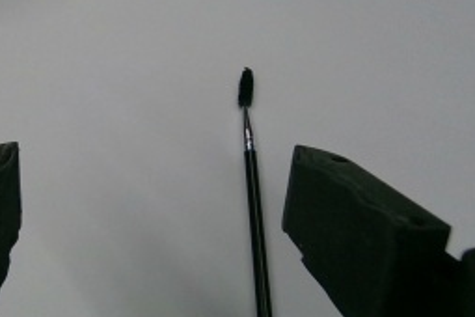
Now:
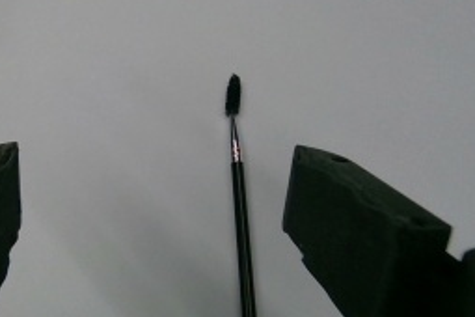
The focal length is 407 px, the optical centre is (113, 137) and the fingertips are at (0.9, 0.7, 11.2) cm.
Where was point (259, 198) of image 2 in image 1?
[271, 190]
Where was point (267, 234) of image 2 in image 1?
[276, 229]
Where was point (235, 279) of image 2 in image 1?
[246, 271]
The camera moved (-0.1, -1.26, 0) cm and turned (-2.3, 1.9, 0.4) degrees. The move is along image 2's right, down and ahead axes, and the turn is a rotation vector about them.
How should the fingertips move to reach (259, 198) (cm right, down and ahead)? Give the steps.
In image 1: (271, 190)
Lens distortion: small
Corrected for the turn = (271, 190) rotated by (2.3, -1.9, -0.4) degrees = (255, 172)
Parallax in y = 172 - 198 = -26 px
Pixels from centre = 172 - 137 = 35 px
Depth = (focal length * move down - pixels from centre * move ahead) / parallax = (407 * (-1.26) - 35 * 0) / (-26) = (-512.82 - 0) / (-26) = -512.82 / (-26) = 19.7 cm
Right of the camera = (x - centre x) * depth / focal length = (259 - 113) * 19.7 / 407 = 7.1 cm
Down from the camera = (y - centre y) * depth / focal length = (198 - 137) * 19.7 / 407 = 3.0 cm
Offset = (right, down, depth) - fingertips = (7.1, 3.0, 19.7) - (0.9, 0.7, 11.2) = (6.2, 2.3, 8.5) cm
Would the fingertips close on that exact spot? no
